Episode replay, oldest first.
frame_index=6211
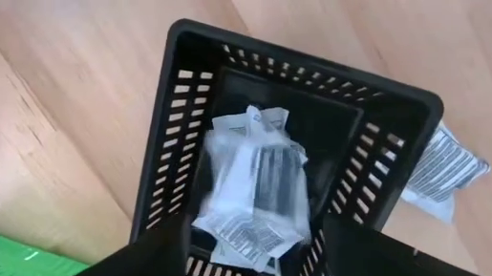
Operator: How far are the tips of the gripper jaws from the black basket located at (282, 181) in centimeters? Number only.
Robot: 6.7
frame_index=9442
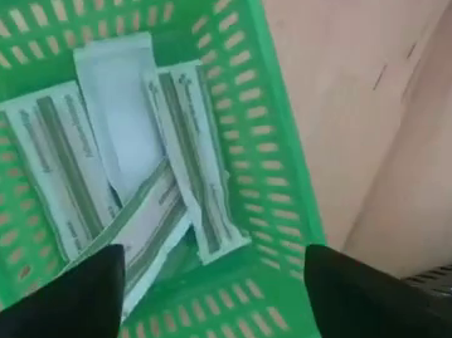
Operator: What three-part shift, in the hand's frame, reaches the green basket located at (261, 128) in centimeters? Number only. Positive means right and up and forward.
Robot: [2.0, 2.6, 5.8]
